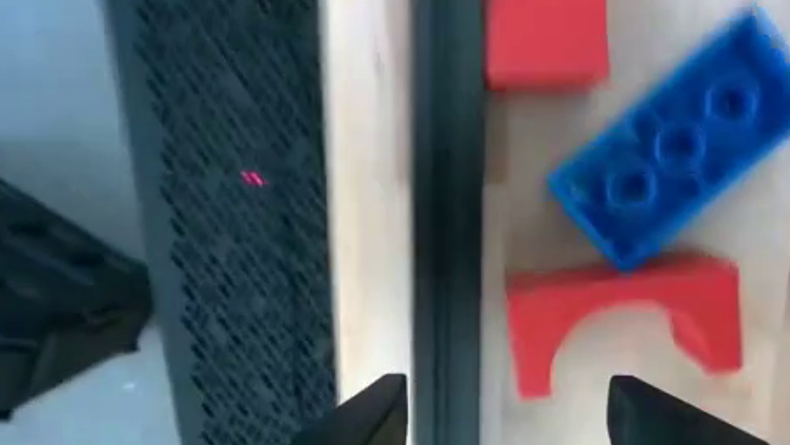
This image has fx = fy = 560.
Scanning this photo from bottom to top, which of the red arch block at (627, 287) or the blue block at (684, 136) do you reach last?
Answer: the blue block
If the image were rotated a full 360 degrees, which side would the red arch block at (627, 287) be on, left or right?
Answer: right
